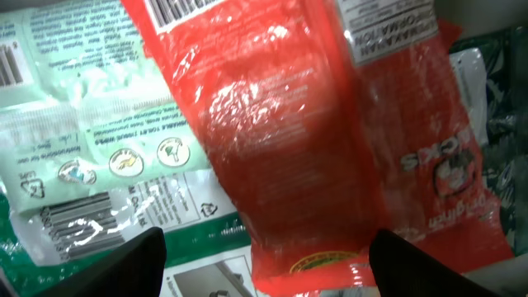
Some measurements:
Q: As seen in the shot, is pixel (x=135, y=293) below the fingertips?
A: Yes
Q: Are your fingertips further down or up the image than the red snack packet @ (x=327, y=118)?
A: Down
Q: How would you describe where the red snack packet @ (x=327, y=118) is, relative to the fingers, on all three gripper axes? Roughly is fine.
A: Right 2 centimeters, up 5 centimeters, forward 1 centimeter
